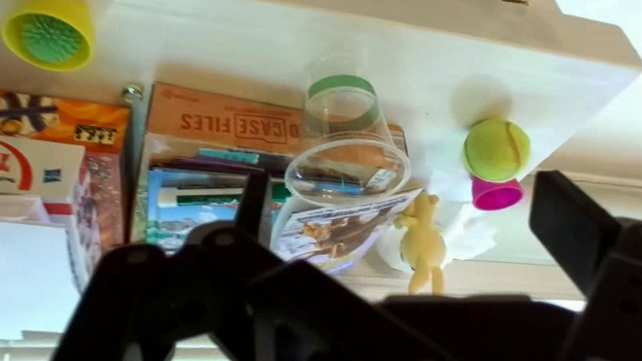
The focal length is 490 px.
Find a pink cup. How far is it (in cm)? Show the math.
Location: (494, 195)
Edges: (472, 193), (522, 193)
Apparent span = 522 - 472 = 50 px
Real span ≈ 5.6 cm
Distance from the camera = focal length · real span / apparent span = 490 · 5.6 / 50 = 54.9 cm
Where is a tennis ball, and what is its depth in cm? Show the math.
Location: (497, 145)
Edges: (465, 143), (528, 158)
Apparent span = √((528 - 465)² + (158 - 143)²) = 65 px
Real span ≈ 5.9 cm
Distance from the camera = focal length · real span / apparent span = 490 · 5.9 / 65 = 44.5 cm
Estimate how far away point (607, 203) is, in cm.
105.8
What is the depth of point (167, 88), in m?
0.425
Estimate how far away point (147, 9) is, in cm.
36.4
